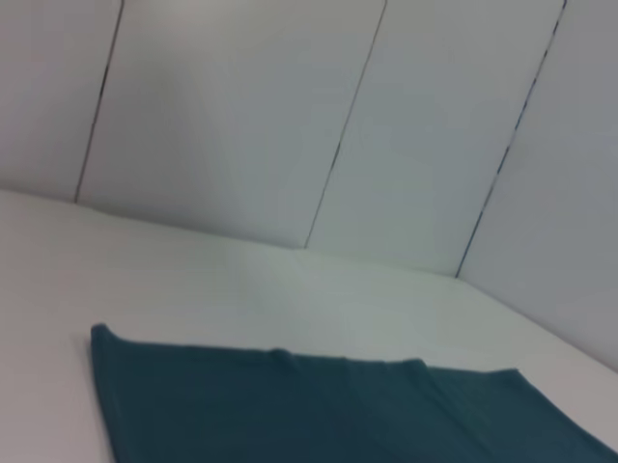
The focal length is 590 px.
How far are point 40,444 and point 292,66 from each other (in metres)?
0.71

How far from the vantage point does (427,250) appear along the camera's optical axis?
1.19 metres

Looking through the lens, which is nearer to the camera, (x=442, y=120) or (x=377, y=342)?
(x=377, y=342)

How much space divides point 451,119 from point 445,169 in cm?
9.7

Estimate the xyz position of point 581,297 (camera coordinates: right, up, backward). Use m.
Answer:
(0.482, -0.108, -1.026)

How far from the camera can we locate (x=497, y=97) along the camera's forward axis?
1.14m

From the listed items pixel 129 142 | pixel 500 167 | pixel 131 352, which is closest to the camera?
pixel 131 352

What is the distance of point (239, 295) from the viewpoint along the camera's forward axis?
73.3 centimetres

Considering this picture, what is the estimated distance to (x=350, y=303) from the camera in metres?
0.85

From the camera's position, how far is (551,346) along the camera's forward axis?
3.206 ft

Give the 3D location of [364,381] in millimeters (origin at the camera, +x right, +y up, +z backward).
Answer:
(63, -149, -600)

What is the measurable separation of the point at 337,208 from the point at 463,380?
45.5cm

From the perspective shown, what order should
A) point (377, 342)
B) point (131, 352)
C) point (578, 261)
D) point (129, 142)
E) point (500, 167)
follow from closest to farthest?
point (131, 352) < point (377, 342) < point (129, 142) < point (578, 261) < point (500, 167)

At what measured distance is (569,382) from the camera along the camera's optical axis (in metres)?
0.82

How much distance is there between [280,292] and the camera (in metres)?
0.79

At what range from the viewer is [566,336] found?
1.04 meters

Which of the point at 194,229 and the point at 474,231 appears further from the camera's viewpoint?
the point at 474,231

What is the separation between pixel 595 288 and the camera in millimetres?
1008

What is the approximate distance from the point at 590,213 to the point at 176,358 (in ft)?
2.67

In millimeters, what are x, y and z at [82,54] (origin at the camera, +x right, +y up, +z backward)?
(-299, 246, -808)

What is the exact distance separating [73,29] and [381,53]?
19.21 inches

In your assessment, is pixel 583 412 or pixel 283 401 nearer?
pixel 283 401

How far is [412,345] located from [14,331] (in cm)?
47.2
